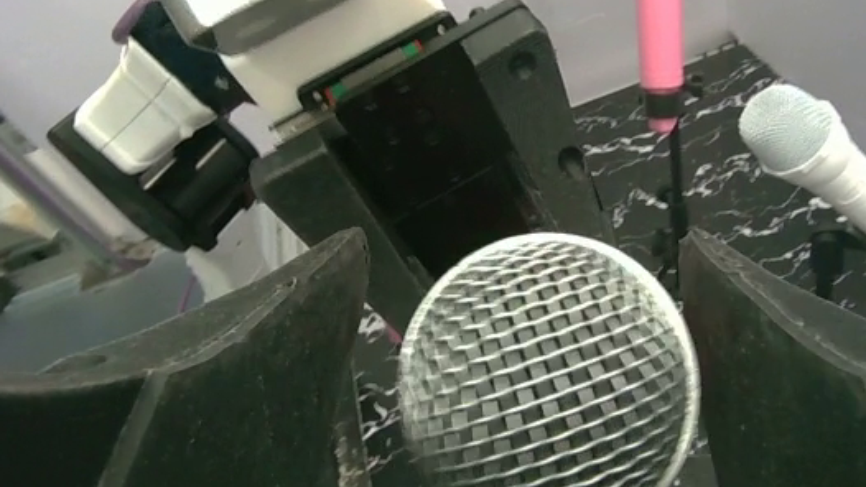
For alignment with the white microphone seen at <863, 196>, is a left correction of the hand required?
Nope
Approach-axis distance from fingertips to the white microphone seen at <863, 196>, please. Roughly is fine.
14 cm along the approach axis.
